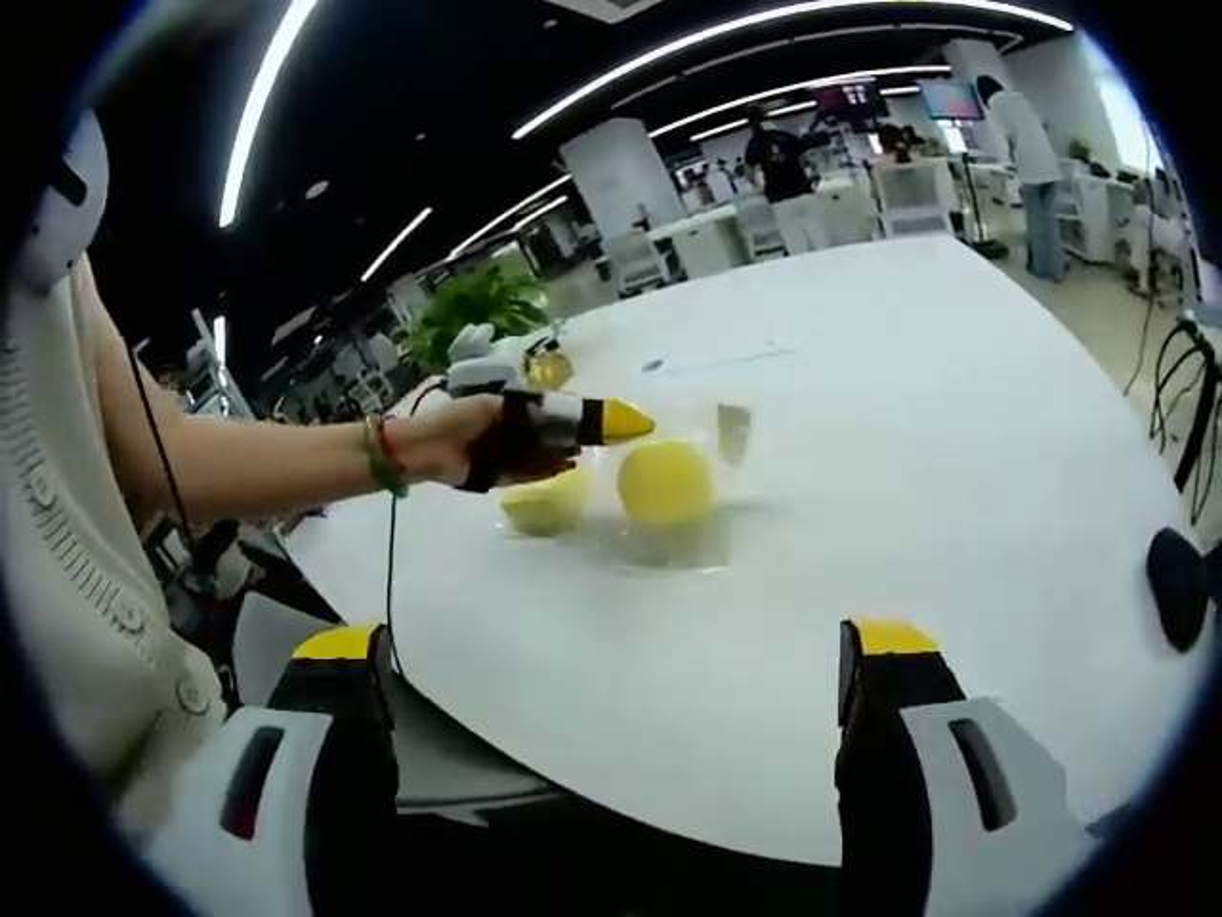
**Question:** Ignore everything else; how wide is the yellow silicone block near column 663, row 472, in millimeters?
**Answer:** 82

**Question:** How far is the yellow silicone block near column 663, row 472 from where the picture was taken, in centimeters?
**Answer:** 34.2

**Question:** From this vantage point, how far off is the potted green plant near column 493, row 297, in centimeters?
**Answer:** 85.7

